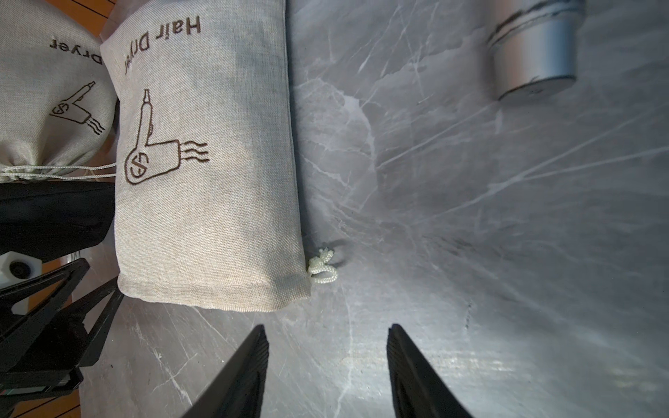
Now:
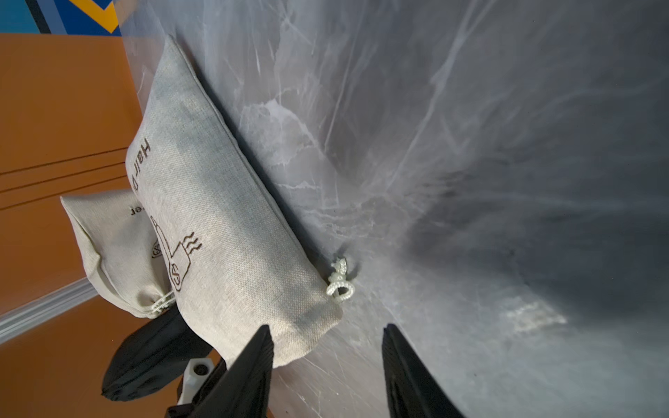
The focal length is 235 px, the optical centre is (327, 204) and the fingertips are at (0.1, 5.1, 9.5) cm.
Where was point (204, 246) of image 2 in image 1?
[211, 164]
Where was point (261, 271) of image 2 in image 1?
[265, 222]
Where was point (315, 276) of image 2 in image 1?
[302, 251]
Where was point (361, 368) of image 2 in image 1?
[278, 344]
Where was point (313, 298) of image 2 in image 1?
[295, 269]
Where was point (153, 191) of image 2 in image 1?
[176, 71]
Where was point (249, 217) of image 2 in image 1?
[275, 169]
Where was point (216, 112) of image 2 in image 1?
[285, 58]
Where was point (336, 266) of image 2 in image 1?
[323, 253]
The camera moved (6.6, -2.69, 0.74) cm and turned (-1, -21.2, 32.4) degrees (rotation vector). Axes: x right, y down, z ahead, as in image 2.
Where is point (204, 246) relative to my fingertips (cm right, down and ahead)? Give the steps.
In image 1: (211, 164)
Lens distortion: small
Without the rotation = (211, 164) rotated by (1, 21.2, -32.4) degrees = (298, 203)
Disparity in x = 298 - 204 = 94 px
Pixels from centre = 298 - 327 = -29 px
Depth = (focal length × move right - pixels from centre × move ahead) / disparity = (235 × 6.6 - (-29) × 0.74) / 94 = (1551 - (-21.46)) / 94 = 1572.46 / 94 = 16.7 cm
Right of the camera ≈ -8.7 cm
Down from the camera ≈ 2.8 cm
From the fingertips = (right, down, depth) - fingertips = (-8.7, 2.8, 16.7) - (0.1, 5.1, 9.5) = (-8.8, -2.3, 7.2) cm
Between the fingers? no
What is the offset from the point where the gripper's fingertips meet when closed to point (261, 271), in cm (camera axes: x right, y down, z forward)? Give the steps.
In image 1: (265, 222)
Lens distortion: small
Without the rotation = (265, 222) rotated by (1, 21.2, -32.4) degrees = (367, 224)
Disparity in x = 367 - 261 = 106 px
Pixels from centre = 367 - 327 = 40 px
Depth = (focal length × move right - pixels from centre × move ahead) / disparity = (235 × 6.6 - 40 × 0.74) / 106 = (1551 - 29.6) / 106 = 1521.4 / 106 = 14.4 cm
Right of the camera ≈ -4.0 cm
Down from the camera ≈ 3.8 cm
From the fingertips = (right, down, depth) - fingertips = (-4.0, 3.8, 14.4) - (0.1, 5.1, 9.5) = (-4.1, -1.3, 4.9) cm
Between the fingers? no
